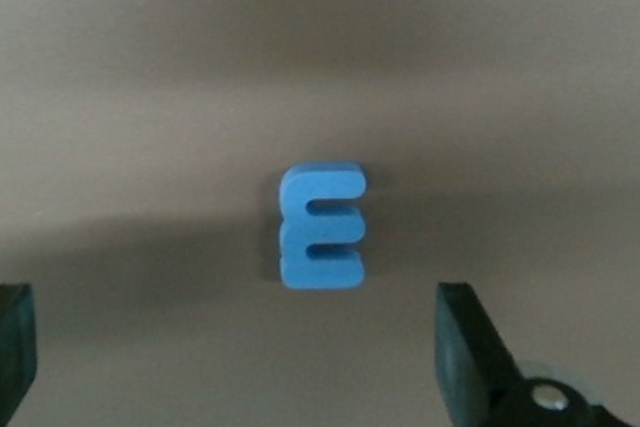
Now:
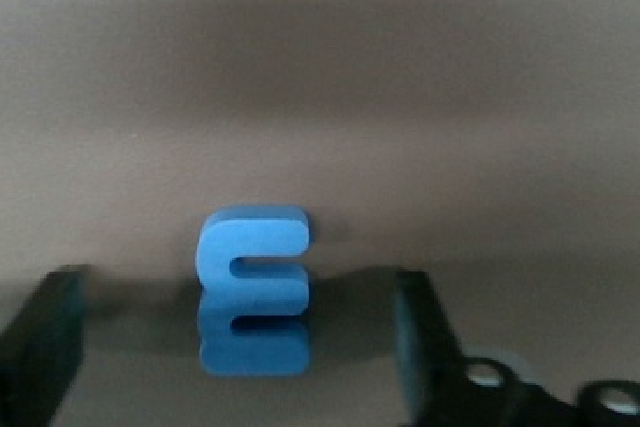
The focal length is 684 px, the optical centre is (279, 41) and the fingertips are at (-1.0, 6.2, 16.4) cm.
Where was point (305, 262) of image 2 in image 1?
[362, 203]
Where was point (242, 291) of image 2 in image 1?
[315, 225]
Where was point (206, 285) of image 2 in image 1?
[287, 220]
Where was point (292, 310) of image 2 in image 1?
[352, 239]
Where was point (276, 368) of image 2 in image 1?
[341, 282]
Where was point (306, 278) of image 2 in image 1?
[362, 216]
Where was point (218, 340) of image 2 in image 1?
[296, 261]
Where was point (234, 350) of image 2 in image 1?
[309, 269]
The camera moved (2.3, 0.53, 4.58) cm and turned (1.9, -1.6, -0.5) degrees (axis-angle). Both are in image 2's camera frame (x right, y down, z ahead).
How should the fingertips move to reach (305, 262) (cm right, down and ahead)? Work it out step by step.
In image 1: (362, 203)
Lens distortion: small
Without the rotation = (362, 203) rotated by (-1.9, 1.6, 0.5) degrees = (381, 229)
Disparity in x = 381 - 305 = 76 px
Pixels from centre = 381 - 279 = 102 px
Depth = (focal length * move right - pixels from centre * move ahead) / disparity = (684 * 2.3 - 102 * 4.58) / 76 = (1573.2 - 467.16) / 76 = 1106.04 / 76 = 14.6 cm
Right of the camera = (x - centre x) * depth / focal length = (305 - 279) * 14.6 / 684 = 0.6 cm
Down from the camera = (y - centre y) * depth / focal length = (262 - 41) * 14.6 / 684 = 4.7 cm
From the fingertips = (right, down, depth) - fingertips = (0.6, 4.7, 14.6) - (-1.0, 6.2, 16.4) = (1.6, -1.5, -1.8) cm
Between the fingers? maybe
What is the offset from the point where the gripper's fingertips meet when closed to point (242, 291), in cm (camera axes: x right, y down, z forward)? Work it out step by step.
In image 1: (315, 225)
Lens distortion: small
Without the rotation = (315, 225) rotated by (-1.9, 1.6, 0.5) degrees = (333, 250)
Disparity in x = 333 - 242 = 91 px
Pixels from centre = 333 - 279 = 54 px
Depth = (focal length * move right - pixels from centre * move ahead) / disparity = (684 * 2.3 - 54 * 4.58) / 91 = (1573.2 - 247.32) / 91 = 1325.88 / 91 = 14.6 cm
Right of the camera = (x - centre x) * depth / focal length = (242 - 279) * 14.6 / 684 = -0.8 cm
Down from the camera = (y - centre y) * depth / focal length = (291 - 41) * 14.6 / 684 = 5.3 cm
From the fingertips = (right, down, depth) - fingertips = (-0.8, 5.3, 14.6) - (-1.0, 6.2, 16.4) = (0.2, -0.9, -1.8) cm
Between the fingers? maybe
